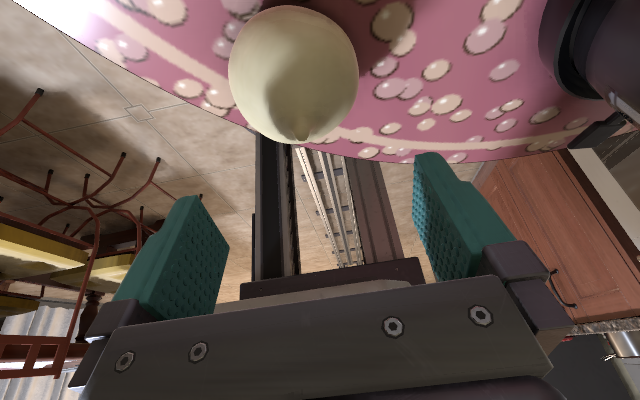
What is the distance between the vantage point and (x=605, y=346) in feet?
5.38

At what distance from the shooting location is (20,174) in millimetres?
1266

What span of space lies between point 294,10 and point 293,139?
0.06m

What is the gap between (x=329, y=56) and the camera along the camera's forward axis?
0.431ft

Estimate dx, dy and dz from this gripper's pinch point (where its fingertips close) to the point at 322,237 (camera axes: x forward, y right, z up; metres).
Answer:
(2.207, 0.025, -0.312)

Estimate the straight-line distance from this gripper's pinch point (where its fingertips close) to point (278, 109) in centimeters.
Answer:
5.0

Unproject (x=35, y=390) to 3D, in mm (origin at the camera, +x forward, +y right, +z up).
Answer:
(2606, -2667, -1786)

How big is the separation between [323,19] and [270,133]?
0.06 metres

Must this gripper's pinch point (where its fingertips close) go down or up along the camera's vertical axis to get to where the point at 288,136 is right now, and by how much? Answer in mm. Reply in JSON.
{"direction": "up", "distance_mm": 38}

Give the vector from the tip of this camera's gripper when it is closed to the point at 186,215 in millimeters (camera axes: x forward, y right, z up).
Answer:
(-19, -50, -3)

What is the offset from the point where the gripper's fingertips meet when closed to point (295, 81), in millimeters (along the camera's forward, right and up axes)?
(-2, -7, 58)

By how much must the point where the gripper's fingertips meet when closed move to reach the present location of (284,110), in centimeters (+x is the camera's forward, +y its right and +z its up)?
(0.4, -1.3, 4.7)

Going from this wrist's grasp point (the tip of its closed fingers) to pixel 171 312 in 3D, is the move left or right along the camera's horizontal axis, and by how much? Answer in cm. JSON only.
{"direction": "left", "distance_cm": 4.5}

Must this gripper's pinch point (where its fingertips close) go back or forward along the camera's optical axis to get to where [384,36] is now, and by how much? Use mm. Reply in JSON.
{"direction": "forward", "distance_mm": 41}

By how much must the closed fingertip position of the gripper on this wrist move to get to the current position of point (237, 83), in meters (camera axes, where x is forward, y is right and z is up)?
(0.010, -0.038, 0.062)

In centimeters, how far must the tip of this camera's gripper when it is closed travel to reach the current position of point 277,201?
56.1

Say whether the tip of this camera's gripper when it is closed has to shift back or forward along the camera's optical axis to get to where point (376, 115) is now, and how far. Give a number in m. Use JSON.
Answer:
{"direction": "forward", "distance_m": 0.098}

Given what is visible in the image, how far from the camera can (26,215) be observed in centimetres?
156.2

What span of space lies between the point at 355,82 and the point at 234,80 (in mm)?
63

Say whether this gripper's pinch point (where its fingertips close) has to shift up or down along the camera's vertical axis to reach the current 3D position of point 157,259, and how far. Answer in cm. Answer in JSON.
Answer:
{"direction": "down", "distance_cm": 1.8}
